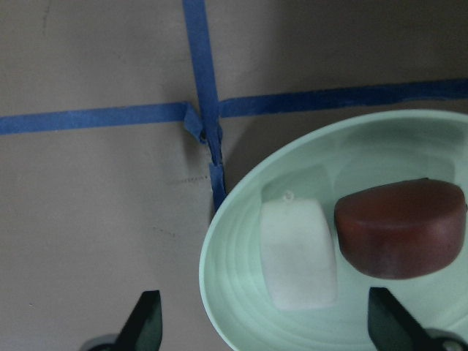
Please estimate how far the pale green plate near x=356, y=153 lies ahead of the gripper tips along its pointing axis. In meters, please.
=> Approx. 0.021 meters.
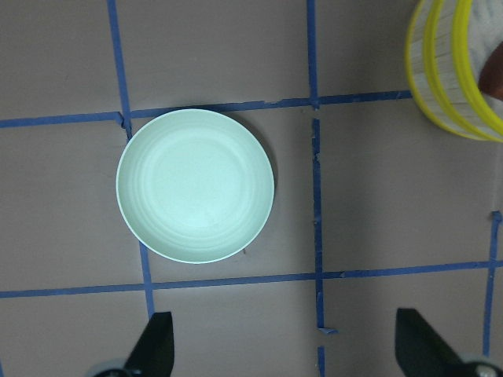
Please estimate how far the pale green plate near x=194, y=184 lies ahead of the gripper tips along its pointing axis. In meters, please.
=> Approx. 0.328 meters.
